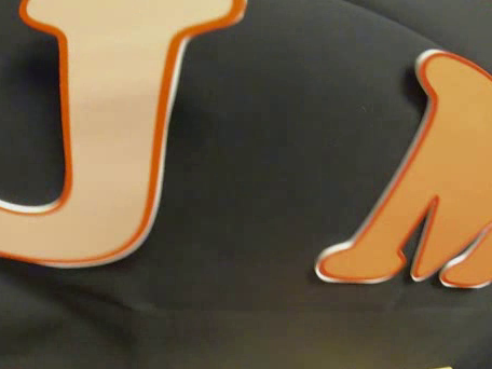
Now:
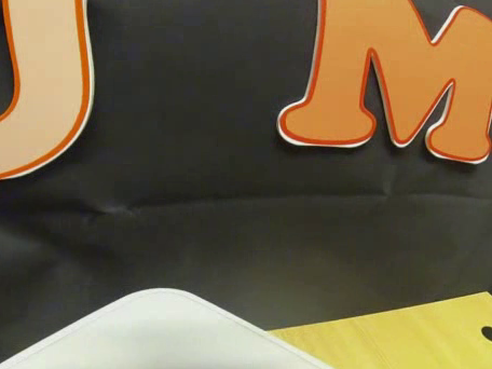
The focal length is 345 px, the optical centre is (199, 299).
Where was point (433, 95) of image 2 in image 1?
[469, 235]
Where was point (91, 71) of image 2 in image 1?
[157, 195]
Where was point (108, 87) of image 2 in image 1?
[167, 206]
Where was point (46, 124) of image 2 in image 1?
[95, 232]
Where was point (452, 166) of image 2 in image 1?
[455, 290]
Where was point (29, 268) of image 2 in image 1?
[46, 328]
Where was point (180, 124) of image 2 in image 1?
[227, 249]
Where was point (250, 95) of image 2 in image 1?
[301, 233]
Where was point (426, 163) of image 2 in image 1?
[433, 289]
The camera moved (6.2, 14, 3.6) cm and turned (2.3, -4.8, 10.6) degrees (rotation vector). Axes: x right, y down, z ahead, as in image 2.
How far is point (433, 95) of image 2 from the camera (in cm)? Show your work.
Match in image 1: (469, 235)
Lens distortion: too large to triangulate
Estimated depth ≈ 26.7 cm
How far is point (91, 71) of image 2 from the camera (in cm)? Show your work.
Match in image 1: (157, 195)
Lens distortion: too large to triangulate
Estimated depth ≈ 22.1 cm
